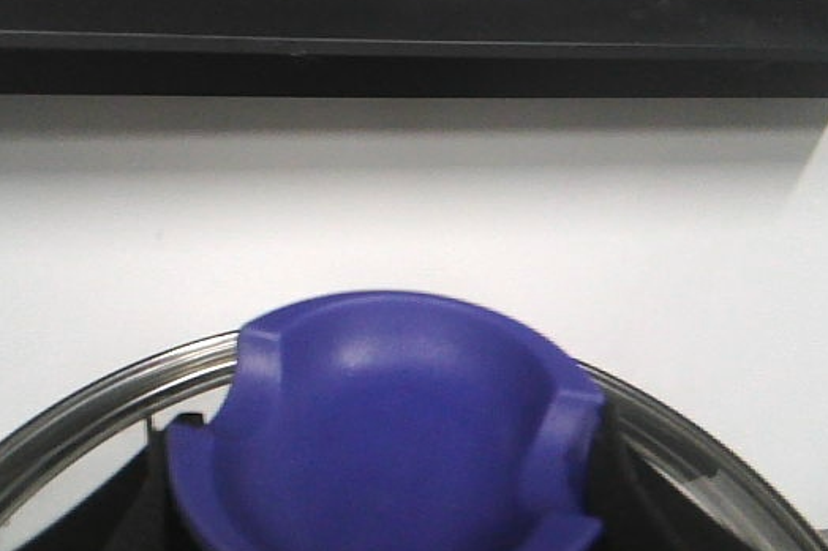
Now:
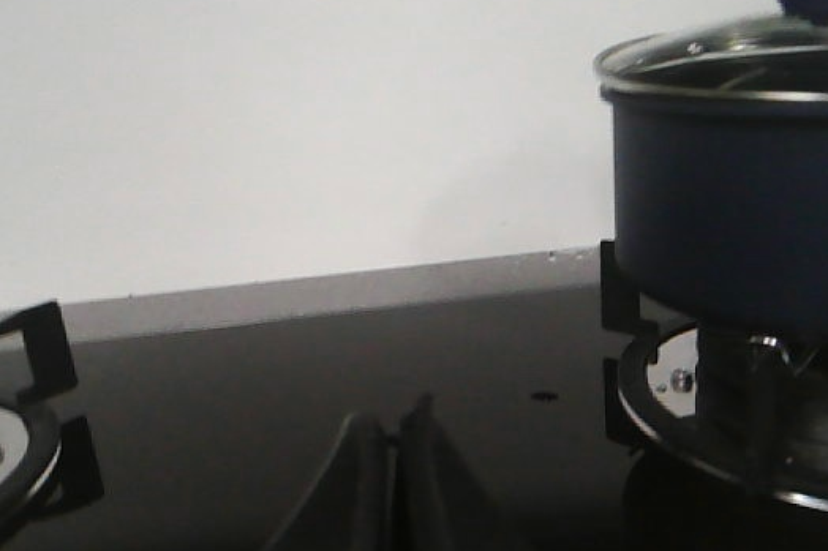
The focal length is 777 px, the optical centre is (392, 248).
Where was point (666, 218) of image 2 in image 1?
out of view
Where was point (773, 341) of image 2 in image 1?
out of view
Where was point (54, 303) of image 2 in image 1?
out of view
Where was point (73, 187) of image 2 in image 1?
out of view
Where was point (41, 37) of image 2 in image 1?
out of view
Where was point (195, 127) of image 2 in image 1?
out of view
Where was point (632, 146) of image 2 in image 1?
out of view
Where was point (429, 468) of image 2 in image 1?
on the gripper
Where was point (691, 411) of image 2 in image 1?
out of view
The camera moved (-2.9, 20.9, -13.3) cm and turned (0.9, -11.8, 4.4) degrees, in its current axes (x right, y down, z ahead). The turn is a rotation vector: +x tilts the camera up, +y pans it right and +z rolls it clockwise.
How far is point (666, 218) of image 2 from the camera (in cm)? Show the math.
Match in image 1: out of view, so can't triangulate
Depth ≈ 28.6 cm
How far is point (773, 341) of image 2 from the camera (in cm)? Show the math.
Match in image 1: out of view, so can't triangulate
Depth ≈ 26.3 cm
